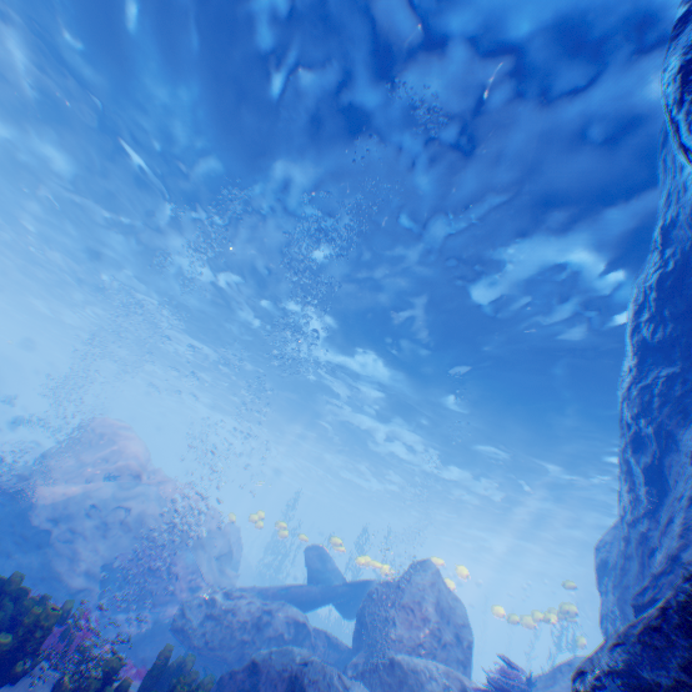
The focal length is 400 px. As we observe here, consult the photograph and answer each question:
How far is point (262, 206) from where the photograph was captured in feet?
44.3

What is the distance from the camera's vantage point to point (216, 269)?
18305 millimetres

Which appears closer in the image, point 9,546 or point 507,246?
point 507,246

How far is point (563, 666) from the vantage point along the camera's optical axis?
8975 mm

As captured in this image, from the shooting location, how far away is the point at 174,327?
27458 millimetres

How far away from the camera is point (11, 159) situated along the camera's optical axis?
1779 cm

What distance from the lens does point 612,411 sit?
48.6 ft

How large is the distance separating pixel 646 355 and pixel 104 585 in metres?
15.2

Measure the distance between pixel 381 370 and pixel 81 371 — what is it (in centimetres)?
6101

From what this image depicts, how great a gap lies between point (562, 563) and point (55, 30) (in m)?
48.3

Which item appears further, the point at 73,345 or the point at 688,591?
the point at 73,345

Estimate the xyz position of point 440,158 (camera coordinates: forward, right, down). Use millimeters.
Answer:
(9499, 2233, -4444)

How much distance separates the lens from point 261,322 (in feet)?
69.0

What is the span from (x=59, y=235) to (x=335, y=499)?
5338 cm

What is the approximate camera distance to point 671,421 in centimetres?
663

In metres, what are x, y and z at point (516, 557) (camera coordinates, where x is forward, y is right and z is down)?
(43.55, 18.70, 23.25)

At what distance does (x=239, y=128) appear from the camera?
11.2 metres

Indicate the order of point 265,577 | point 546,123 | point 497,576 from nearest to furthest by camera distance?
point 546,123
point 265,577
point 497,576

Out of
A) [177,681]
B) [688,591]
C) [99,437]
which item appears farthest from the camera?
[99,437]

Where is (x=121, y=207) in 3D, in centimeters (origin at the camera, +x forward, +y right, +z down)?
(1734, -967, -595)

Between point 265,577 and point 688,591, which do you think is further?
point 265,577

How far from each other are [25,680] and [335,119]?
1116 cm

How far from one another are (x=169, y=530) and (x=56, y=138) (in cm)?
1521
